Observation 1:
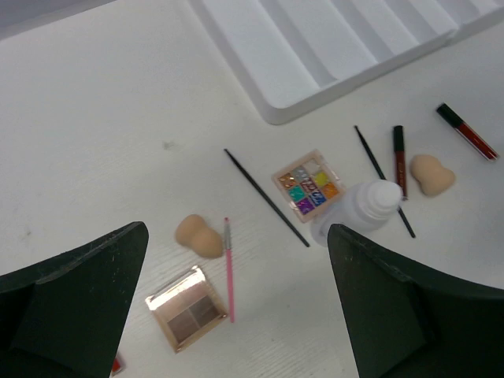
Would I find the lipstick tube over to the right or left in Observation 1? Right.
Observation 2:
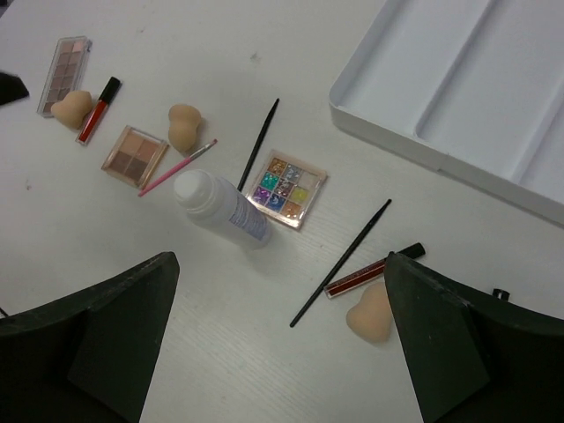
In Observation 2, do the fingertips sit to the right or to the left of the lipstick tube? Right.
